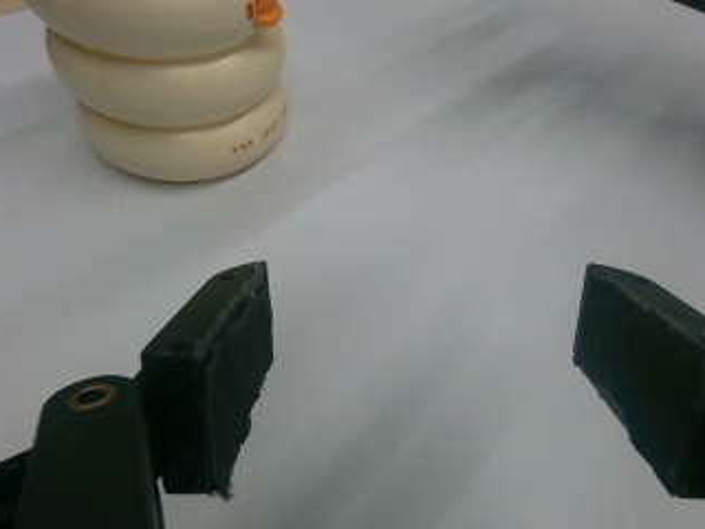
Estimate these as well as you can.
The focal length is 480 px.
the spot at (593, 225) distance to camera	0.254 meters
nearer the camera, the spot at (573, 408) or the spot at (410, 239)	The spot at (573, 408)
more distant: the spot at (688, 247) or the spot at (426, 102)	The spot at (426, 102)
